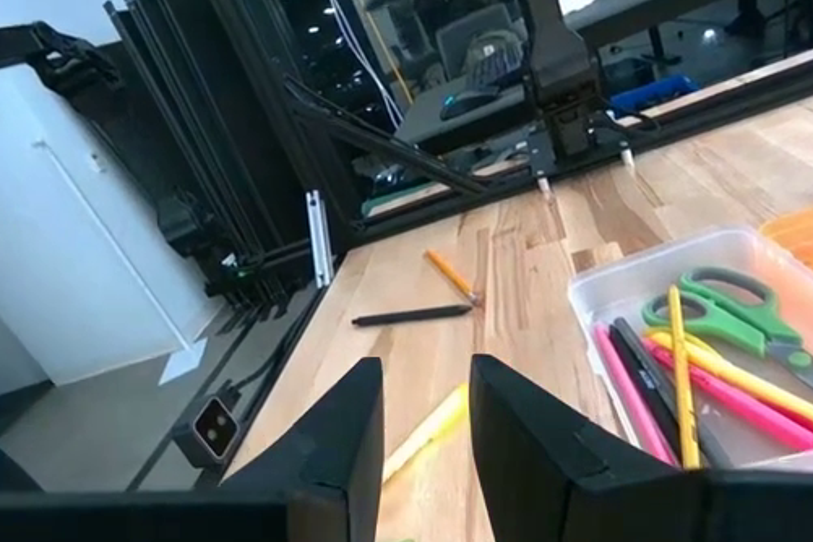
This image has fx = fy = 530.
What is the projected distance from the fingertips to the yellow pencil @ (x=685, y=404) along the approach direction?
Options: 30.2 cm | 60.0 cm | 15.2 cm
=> 15.2 cm
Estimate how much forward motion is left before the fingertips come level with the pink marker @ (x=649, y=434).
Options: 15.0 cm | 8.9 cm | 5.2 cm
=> 15.0 cm
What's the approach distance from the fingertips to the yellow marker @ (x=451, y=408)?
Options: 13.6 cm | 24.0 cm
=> 24.0 cm
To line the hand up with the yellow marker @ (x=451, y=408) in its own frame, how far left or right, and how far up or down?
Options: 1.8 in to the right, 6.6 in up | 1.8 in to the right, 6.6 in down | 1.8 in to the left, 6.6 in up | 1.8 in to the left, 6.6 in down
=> 1.8 in to the right, 6.6 in down
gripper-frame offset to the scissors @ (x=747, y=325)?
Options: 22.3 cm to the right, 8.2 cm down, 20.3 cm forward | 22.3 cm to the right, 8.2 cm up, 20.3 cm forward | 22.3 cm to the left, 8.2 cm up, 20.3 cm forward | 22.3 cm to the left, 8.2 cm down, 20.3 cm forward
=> 22.3 cm to the right, 8.2 cm down, 20.3 cm forward
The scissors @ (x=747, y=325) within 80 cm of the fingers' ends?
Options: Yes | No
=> Yes
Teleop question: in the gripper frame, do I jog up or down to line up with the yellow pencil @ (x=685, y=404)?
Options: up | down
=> down
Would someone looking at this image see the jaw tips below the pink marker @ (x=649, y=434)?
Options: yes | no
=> no
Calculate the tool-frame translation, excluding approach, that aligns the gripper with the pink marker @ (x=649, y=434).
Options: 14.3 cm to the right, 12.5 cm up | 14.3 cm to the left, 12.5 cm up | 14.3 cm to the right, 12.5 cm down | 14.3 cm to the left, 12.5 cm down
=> 14.3 cm to the right, 12.5 cm down
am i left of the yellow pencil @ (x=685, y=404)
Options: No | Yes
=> Yes
